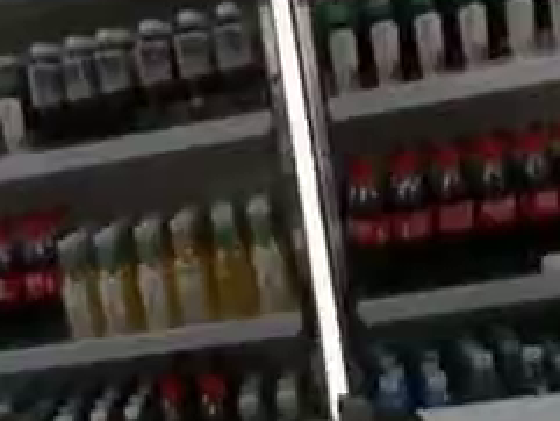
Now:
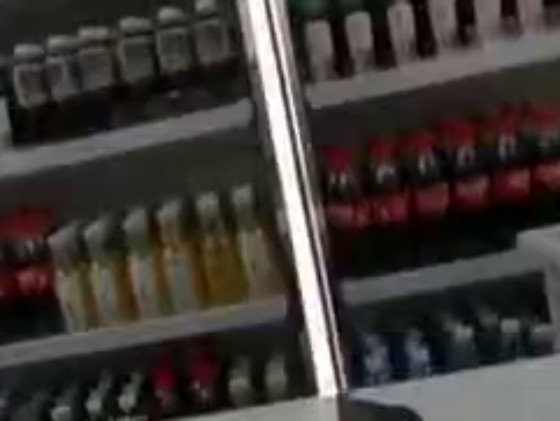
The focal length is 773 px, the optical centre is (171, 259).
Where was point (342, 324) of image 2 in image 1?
[357, 343]
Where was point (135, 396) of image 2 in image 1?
[141, 408]
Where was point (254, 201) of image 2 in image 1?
[270, 212]
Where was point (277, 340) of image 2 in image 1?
[289, 358]
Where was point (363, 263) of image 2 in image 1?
[382, 282]
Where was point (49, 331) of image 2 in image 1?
[56, 337]
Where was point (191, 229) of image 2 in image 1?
[205, 239]
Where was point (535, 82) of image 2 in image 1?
out of view
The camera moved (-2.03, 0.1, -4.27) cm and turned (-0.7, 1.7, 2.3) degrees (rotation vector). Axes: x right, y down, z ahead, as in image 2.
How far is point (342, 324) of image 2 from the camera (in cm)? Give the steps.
Same point in image 1: (357, 343)
Lens distortion: small
With the camera's turn undone = (357, 343) rotated by (0.7, -1.7, -2.3) degrees = (336, 326)
Shift in x = 336 - 342 = -6 px, too small to triangulate
Estimated depth ≈ 130.8 cm
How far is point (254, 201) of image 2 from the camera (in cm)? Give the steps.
Same point in image 1: (270, 212)
Lens distortion: small
With the camera's turn undone = (270, 212) rotated by (0.7, -1.7, -2.3) degrees = (245, 199)
Shift in x = 245 - 254 = -9 px, too small to triangulate
Estimated depth ≈ 141.2 cm
